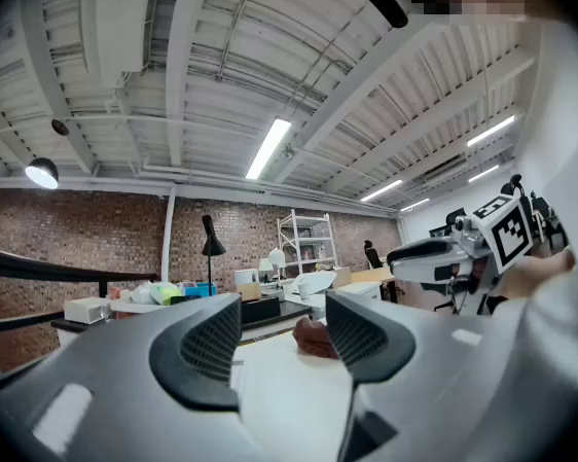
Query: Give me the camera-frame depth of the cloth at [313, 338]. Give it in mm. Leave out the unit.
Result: 321
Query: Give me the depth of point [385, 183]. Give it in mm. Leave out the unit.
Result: 4032
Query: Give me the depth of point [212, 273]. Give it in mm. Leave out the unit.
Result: 2479
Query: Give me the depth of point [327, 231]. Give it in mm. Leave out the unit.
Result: 3908
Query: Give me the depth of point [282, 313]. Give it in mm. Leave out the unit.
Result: 729
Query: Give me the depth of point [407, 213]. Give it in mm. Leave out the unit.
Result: 5194
